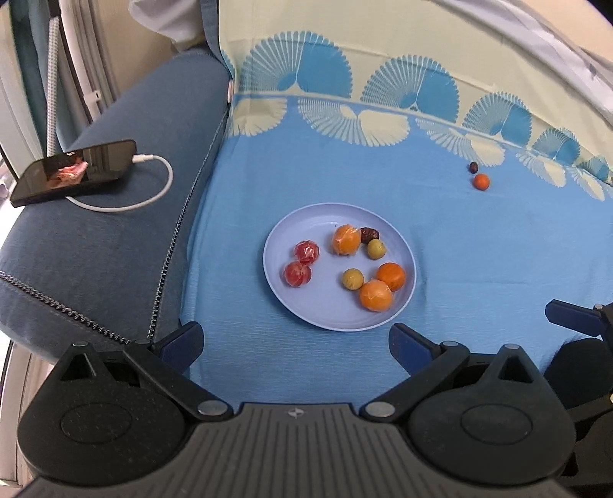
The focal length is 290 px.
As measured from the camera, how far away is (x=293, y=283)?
1.103 feet

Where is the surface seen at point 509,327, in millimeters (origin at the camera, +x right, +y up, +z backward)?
(306, -104, -320)

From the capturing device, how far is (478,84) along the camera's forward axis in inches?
20.96

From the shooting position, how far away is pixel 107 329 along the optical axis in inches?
7.75

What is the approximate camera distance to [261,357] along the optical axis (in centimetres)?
29.6

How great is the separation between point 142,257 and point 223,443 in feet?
0.850

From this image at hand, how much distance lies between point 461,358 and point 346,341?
0.238 metres

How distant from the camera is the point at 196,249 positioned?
35.4cm

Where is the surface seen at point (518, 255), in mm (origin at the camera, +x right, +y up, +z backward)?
(394, 0, -397)

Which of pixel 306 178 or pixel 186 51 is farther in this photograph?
pixel 186 51

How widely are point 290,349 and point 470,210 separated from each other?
40.6 centimetres

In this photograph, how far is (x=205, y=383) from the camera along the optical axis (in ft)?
0.883

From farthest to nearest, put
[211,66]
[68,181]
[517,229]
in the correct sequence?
[211,66]
[517,229]
[68,181]

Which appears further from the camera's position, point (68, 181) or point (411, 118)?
point (411, 118)

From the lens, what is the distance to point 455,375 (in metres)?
0.077

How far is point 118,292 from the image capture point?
0.219 meters

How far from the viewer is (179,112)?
1.204 feet

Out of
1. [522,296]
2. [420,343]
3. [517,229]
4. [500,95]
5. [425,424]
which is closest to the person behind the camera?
[425,424]

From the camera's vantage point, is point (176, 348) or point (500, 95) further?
point (500, 95)

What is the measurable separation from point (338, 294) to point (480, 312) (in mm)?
209

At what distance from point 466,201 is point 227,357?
1.594 ft

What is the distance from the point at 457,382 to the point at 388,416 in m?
0.042

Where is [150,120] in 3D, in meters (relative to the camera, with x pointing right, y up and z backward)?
(-0.204, 0.187, -0.323)
